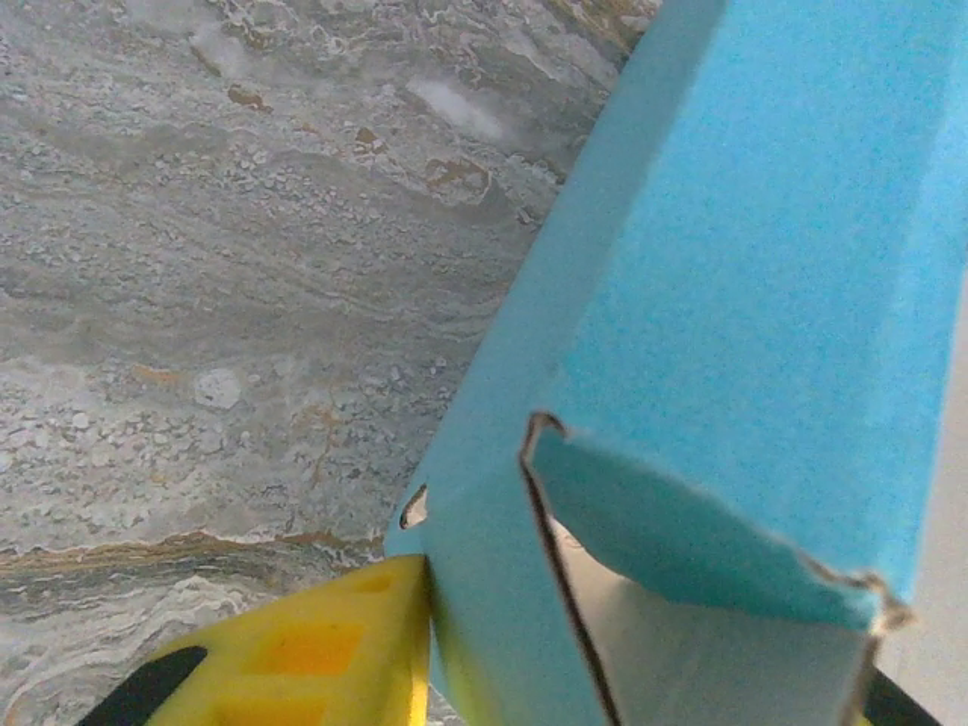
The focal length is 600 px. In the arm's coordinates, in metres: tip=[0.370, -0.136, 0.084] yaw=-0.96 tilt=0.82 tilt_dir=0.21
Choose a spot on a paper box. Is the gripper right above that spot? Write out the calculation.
Paper box: pixel (728, 313)
Where the gripper would land: (398, 569)
Gap right in the picture ≈ 0.006 m
Gap up in the picture ≈ 0.029 m
Picture right, in the arm's axes = (cos(yaw), sin(yaw)) = (cos(-0.96), sin(-0.96)) = (0.574, -0.819)
Picture up, in the arm's axes = (-sin(yaw), cos(yaw)) = (0.819, 0.574)
Move = gap right × picture right + gap up × picture up = 0.006 × (0.574, -0.819) + 0.029 × (0.819, 0.574) = (0.027, 0.012) m
Goal = tip + move = (0.370, -0.136) + (0.027, 0.012) = (0.397, -0.124) m
Distance to move = √(0.027² + 0.012²) = 0.030 m
Lined up (within 0.02 m)? 0.030 ≥ 0.02, so no
